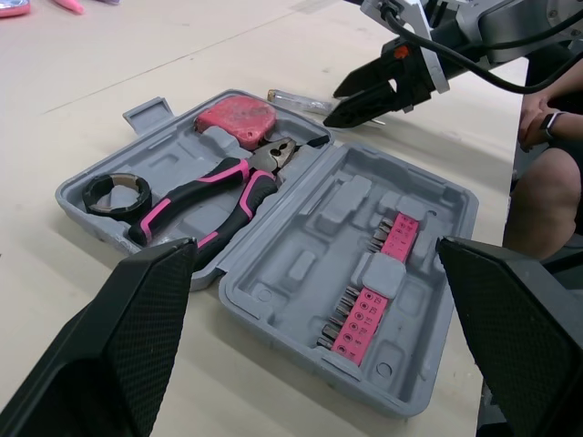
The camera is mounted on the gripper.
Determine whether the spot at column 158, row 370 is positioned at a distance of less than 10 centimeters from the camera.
yes
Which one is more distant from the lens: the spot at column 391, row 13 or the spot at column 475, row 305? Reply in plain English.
The spot at column 391, row 13, I'd say.
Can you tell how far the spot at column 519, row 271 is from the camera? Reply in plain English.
I'd estimate 7.0 centimeters.
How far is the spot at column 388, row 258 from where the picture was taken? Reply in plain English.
Somewhere near 22.2 centimeters.
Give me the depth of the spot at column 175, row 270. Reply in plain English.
8.5 centimeters from the camera.
